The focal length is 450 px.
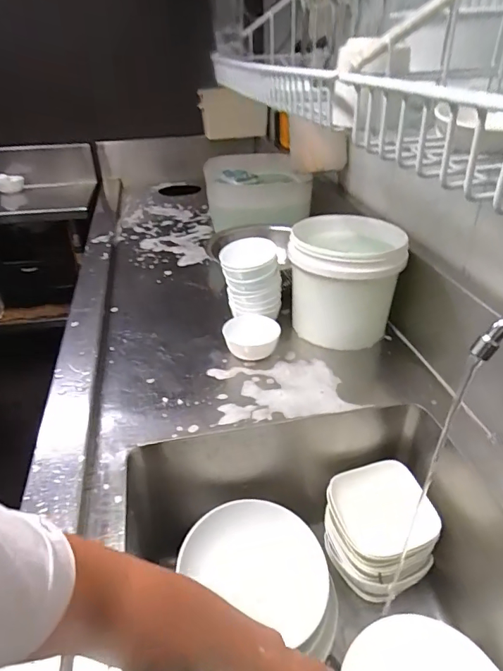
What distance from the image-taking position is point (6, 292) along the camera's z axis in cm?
174.3

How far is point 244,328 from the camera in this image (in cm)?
85.4

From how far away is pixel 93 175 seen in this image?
1800 mm

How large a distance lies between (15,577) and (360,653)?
57.8cm

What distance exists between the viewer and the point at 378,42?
35.7 centimetres

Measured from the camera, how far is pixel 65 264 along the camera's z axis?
1.689 metres

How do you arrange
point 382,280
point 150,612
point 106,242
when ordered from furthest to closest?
point 106,242 > point 382,280 > point 150,612

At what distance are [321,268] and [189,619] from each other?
58.0 cm

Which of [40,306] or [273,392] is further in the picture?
[40,306]

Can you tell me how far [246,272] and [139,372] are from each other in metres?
0.271

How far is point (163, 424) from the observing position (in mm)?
708

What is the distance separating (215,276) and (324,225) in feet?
1.147

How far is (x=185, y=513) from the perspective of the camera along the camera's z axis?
768 mm

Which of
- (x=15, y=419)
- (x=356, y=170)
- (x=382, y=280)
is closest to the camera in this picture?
(x=382, y=280)

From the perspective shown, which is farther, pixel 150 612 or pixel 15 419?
pixel 15 419

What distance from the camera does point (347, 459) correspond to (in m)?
0.793

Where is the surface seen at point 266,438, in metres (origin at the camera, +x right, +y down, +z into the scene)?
(0.024, 0.164, 0.710)

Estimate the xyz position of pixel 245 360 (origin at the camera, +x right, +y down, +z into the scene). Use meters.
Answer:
(-0.011, 0.047, 0.841)

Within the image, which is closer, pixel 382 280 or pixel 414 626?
pixel 414 626

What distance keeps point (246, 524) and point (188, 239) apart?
0.885 meters

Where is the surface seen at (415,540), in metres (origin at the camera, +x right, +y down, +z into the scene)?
(0.244, 0.305, 0.663)

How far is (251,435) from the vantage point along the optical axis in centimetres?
70.2

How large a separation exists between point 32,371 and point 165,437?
4.888ft
